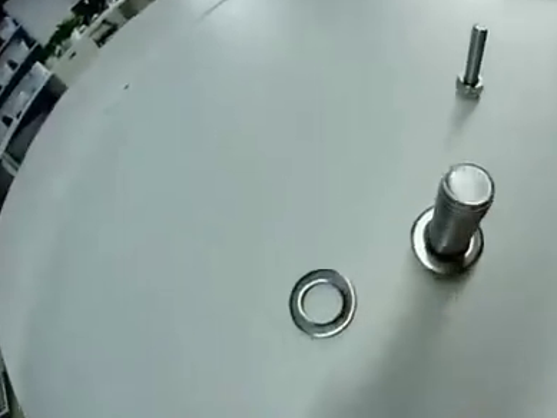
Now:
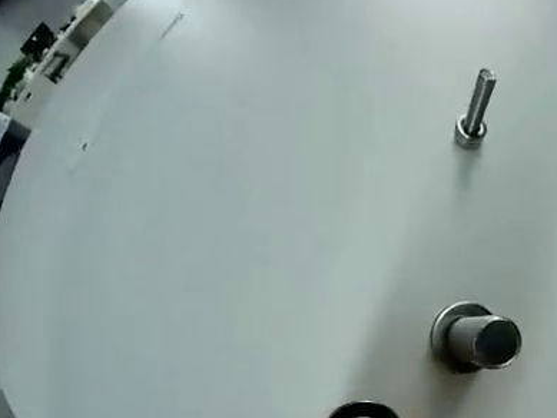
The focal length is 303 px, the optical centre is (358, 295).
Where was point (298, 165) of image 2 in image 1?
[314, 98]
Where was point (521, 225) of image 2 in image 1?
[515, 163]
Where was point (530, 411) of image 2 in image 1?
[519, 349]
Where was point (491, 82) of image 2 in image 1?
[484, 32]
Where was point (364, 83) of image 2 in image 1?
[384, 47]
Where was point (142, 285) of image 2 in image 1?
[150, 190]
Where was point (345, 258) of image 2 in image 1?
[341, 168]
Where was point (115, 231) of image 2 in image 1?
[138, 148]
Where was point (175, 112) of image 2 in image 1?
[216, 59]
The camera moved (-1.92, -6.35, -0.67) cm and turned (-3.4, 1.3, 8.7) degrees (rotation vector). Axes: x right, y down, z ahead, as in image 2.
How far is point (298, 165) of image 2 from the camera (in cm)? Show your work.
Match in image 1: (314, 98)
Lens distortion: too large to triangulate
Depth ≈ 18.5 cm
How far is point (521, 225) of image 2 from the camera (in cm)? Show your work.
Match in image 1: (515, 163)
Lens distortion: too large to triangulate
Depth ≈ 16.3 cm
